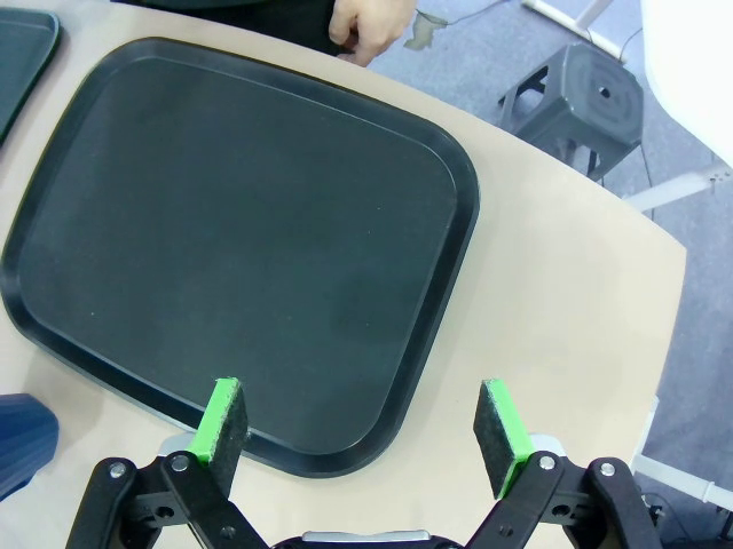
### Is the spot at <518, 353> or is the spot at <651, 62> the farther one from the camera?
The spot at <651, 62>

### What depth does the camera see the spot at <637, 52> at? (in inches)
53.7 inches

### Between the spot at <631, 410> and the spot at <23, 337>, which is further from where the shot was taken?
The spot at <631, 410>

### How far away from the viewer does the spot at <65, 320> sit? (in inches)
10.2 inches

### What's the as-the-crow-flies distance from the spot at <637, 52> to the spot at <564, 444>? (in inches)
75.1 inches

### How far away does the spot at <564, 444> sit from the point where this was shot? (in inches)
11.7 inches

